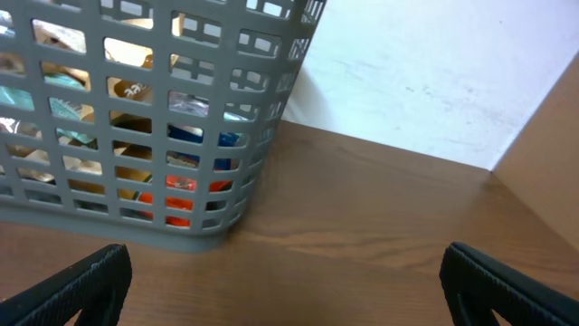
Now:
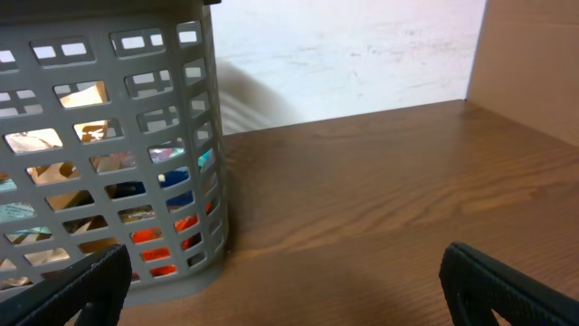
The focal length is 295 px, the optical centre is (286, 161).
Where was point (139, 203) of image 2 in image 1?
[191, 151]
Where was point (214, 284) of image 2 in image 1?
[212, 252]
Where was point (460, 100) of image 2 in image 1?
[486, 170]
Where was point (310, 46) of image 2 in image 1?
[372, 64]
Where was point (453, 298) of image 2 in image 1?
on the gripper
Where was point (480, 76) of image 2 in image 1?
[515, 156]
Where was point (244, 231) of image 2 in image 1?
[253, 213]
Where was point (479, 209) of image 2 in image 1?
hidden
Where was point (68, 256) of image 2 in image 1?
[100, 173]
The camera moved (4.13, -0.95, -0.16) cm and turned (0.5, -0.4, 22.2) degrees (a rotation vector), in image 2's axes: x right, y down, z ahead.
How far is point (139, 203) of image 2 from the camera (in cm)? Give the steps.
Match in image 1: (191, 151)
Lens distortion: small
Corrected for the turn = (191, 151) rotated by (-0.5, 0.4, -22.2) degrees = (197, 190)
Shift in x = 197 - 139 = 58 px
Pixels from centre = 197 - 286 = -89 px
Depth = (focal length · move right - pixels from centre · move ahead) / shift = (295 · 4.13 - (-89) · (-0.16)) / 58 = (1218.35 - 14.24) / 58 = 1204.11 / 58 = 20.8 cm
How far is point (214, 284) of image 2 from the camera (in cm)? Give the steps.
Match in image 1: (212, 252)
Lens distortion: small
Corrected for the turn = (212, 252) rotated by (-0.5, 0.4, -22.2) degrees = (254, 276)
Shift in x = 254 - 214 = 40 px
Pixels from centre = 254 - 286 = -32 px
Depth = (focal length · move right - pixels from centre · move ahead) / shift = (295 · 4.13 - (-32) · (-0.16)) / 40 = (1218.35 - 5.12) / 40 = 1213.23 / 40 = 30.3 cm
